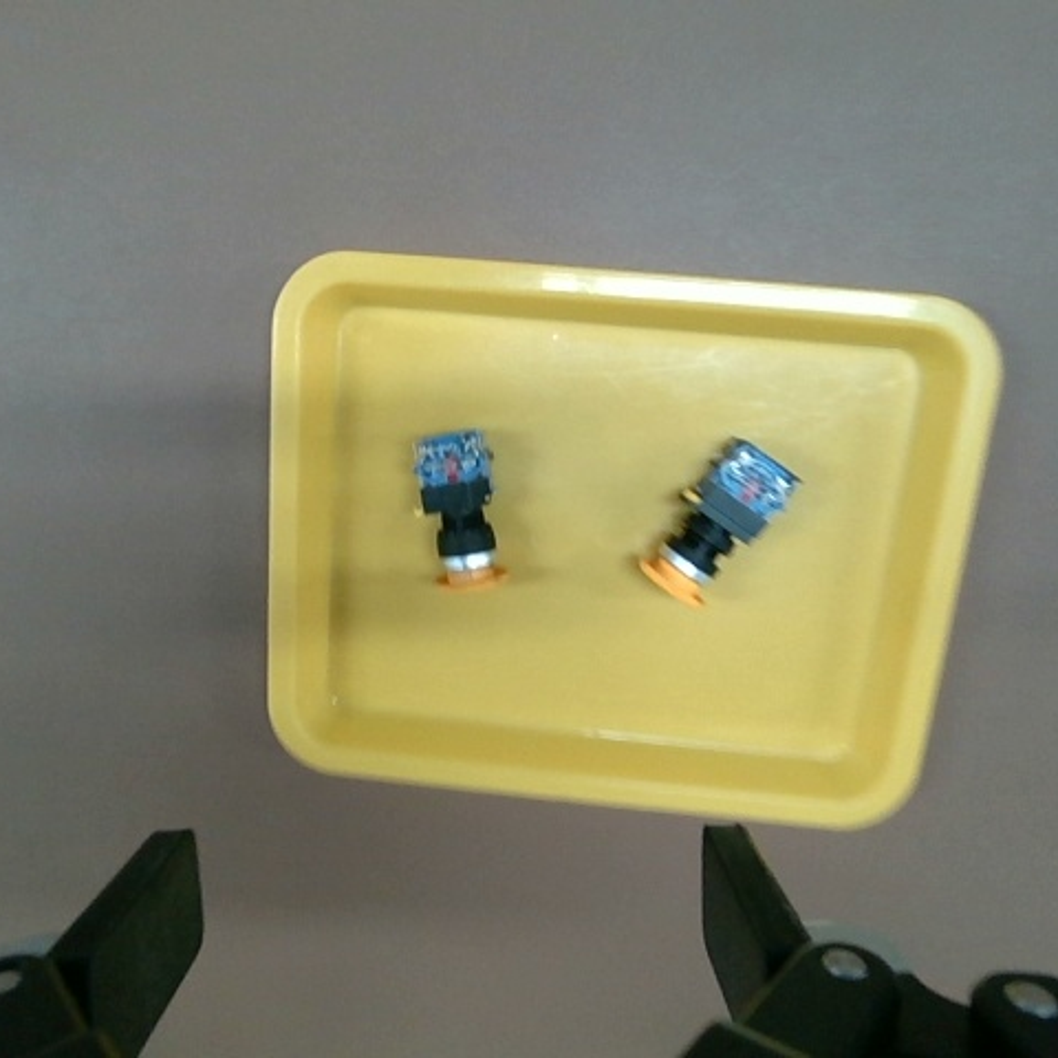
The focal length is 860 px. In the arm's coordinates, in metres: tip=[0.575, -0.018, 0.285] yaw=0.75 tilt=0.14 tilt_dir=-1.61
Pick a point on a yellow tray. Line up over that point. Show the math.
Yellow tray: pixel (569, 684)
Spot straight below the gripper: (537, 528)
Offset right in the picture ≈ 0.017 m
Offset up in the picture ≈ -0.086 m
Picture right, in the arm's axes = (cos(yaw), sin(yaw)) = (cos(0.75), sin(0.75)) = (0.732, 0.682)
Picture up, in the arm's axes = (-sin(yaw), cos(yaw)) = (-0.682, 0.732)
Move = offset right × picture right + offset up × picture up = 0.017 × (0.732, 0.682) + (-0.086) × (-0.682, 0.732) = (0.071, -0.051) m
Goal = tip + move = (0.575, -0.018) + (0.071, -0.051) = (0.646, -0.069) m
Distance to move = √(0.071² + (-0.051)²) = 0.087 m
Already lined up (within 0.02 m)? 0.087 ≥ 0.02, so no
